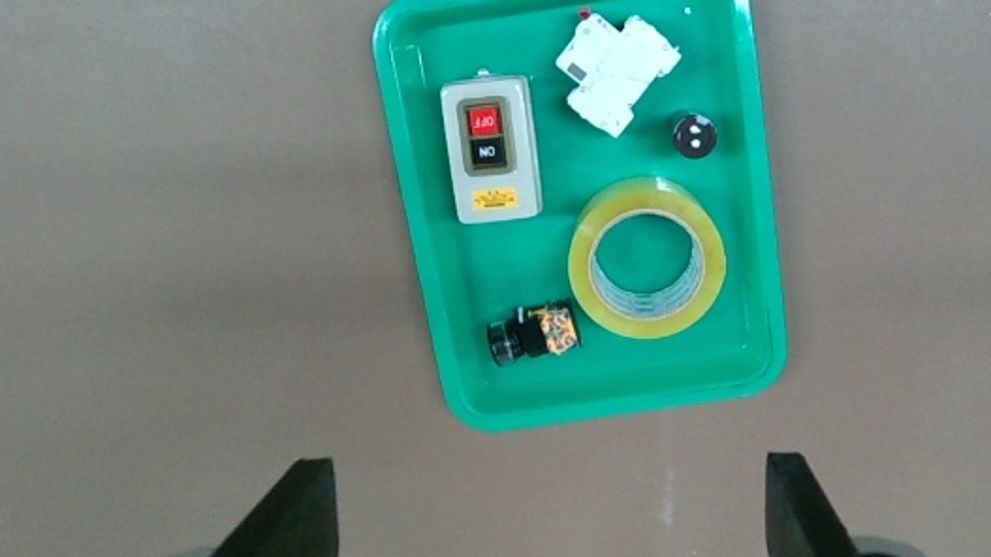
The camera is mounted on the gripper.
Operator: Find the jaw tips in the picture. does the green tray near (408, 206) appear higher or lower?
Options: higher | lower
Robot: higher
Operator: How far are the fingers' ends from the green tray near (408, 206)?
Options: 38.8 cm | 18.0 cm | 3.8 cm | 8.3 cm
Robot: 38.8 cm
